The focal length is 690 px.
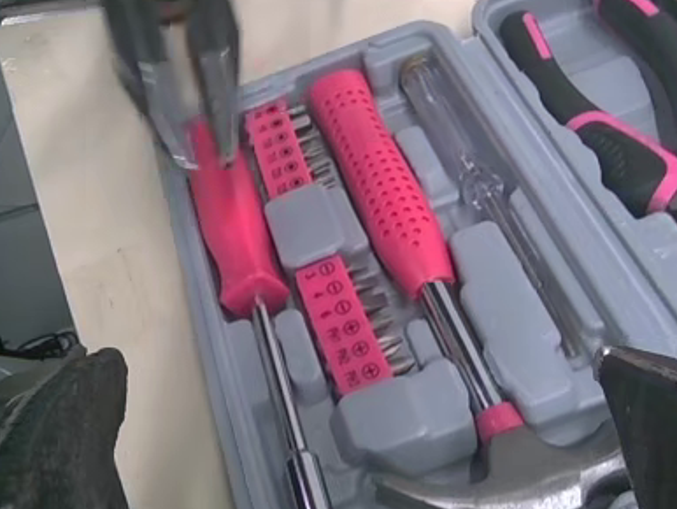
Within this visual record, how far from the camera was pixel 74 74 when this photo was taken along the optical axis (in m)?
0.339

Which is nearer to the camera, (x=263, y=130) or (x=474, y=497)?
(x=474, y=497)

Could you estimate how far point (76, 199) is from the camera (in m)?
0.288

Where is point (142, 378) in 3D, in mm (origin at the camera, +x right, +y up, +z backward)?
(-69, -44, -234)

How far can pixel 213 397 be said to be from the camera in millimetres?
200

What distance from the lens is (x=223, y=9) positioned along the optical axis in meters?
0.226

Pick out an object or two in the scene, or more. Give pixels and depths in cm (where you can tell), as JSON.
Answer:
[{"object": "pink-handled driver", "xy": [227, 232], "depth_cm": 22.1}, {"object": "slim clear-handled screwdriver", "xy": [467, 171]}, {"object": "dimpled pink grip", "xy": [384, 183], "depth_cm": 22.8}]

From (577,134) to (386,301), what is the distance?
0.083 meters

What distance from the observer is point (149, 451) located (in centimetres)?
21.7

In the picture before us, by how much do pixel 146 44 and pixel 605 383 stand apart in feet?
0.569

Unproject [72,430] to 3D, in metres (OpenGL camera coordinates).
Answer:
(-0.031, -0.020, -0.076)

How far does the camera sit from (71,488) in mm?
73

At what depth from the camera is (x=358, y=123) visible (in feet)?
0.814

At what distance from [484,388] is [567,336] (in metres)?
0.030

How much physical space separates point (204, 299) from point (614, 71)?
16.9 centimetres

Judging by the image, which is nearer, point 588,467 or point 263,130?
point 588,467

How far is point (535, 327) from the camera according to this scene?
0.192 m

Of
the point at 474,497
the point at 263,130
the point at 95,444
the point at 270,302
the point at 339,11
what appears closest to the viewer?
the point at 95,444
